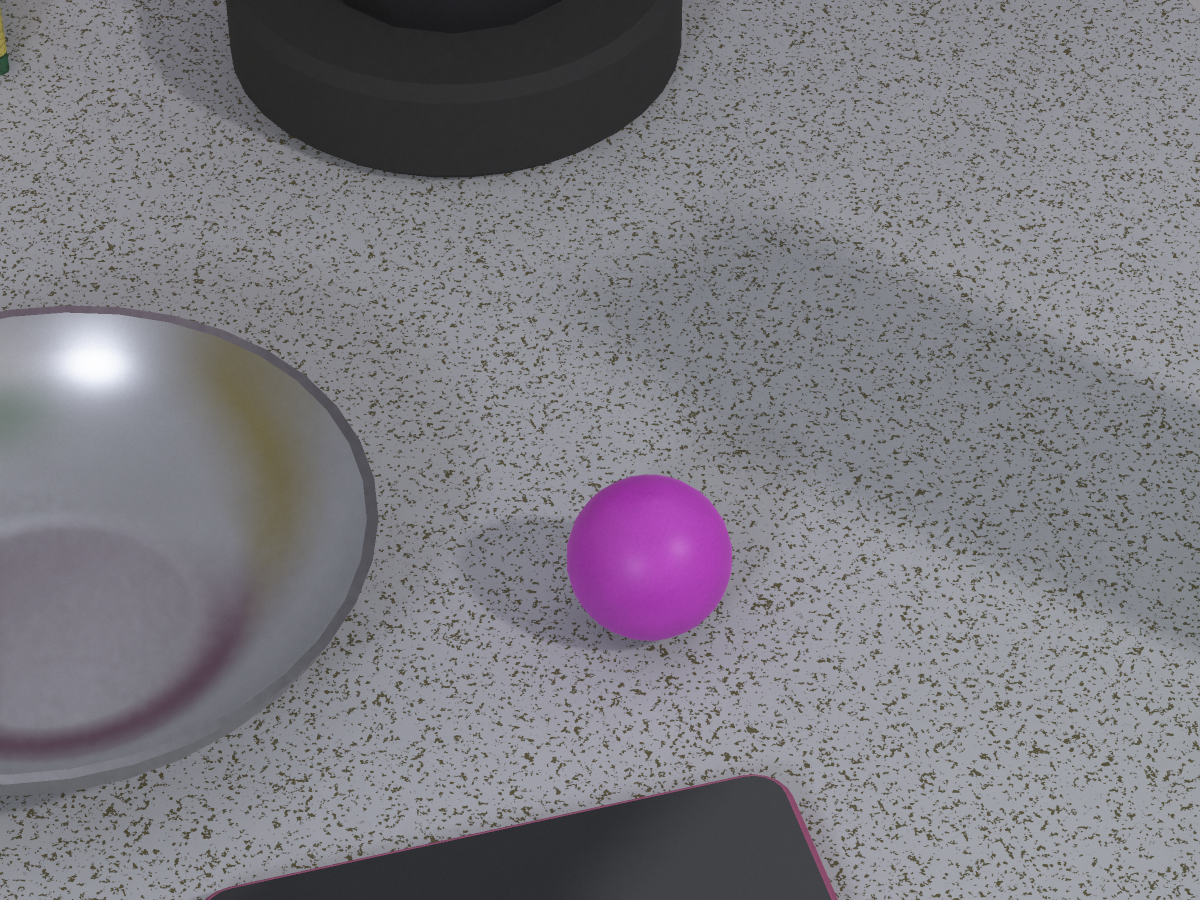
What's the camera's distance to the spot at (859, 253) (centimetres)? Digits only.
98
Along the viewing direction, how far away is the ball located at (649, 557) (centimetres)? Digits only.
84
Depth reading at the spot at (538, 849) (centimetres)? Digits only.
81
From where the camera stands, is the spot at (427, 201) or the spot at (514, 700) closer?
spot at (514, 700)
how far the spot at (96, 622) from the ball located at (649, 557)
(Unit: centimetres) Digits only.
15
Give me the range from the camera to the spot at (139, 316). (Unit: centimetres) Digits only.
90
